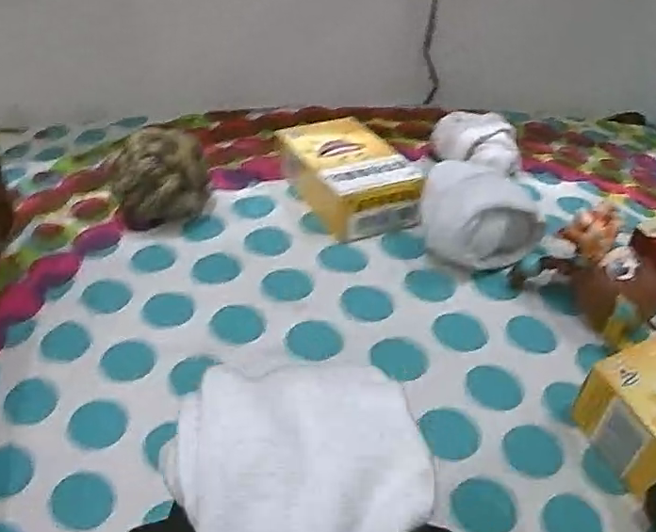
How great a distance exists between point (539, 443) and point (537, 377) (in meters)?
0.035

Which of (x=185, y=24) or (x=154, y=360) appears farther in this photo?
(x=185, y=24)

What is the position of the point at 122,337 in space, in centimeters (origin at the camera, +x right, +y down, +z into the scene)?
(-9.1, 3.1, 24.2)

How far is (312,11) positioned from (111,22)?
0.151 meters

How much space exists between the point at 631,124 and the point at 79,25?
47.6cm

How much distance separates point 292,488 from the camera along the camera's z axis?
0.094m

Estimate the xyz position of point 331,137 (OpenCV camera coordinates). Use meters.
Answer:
(0.002, -0.075, 0.334)

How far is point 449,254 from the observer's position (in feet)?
0.904

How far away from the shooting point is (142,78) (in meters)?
0.421

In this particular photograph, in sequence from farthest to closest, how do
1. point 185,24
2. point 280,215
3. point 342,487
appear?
point 185,24 > point 280,215 > point 342,487

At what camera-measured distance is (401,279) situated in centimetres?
28.0

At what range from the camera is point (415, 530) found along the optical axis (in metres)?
0.091

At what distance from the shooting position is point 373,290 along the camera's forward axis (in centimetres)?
27.2

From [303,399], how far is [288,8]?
36.5 centimetres

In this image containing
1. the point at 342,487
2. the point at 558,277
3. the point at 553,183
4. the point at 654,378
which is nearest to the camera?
the point at 342,487

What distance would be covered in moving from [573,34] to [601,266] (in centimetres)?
28.1

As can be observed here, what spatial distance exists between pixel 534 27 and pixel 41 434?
445 mm

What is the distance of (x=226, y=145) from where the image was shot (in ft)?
1.281

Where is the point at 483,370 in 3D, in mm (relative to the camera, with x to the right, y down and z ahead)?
(65, 43, 234)

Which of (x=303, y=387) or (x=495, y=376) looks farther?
(x=495, y=376)

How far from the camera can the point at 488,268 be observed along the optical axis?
289mm

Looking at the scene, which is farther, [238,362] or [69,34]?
[69,34]

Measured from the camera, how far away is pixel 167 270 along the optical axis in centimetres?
28.0
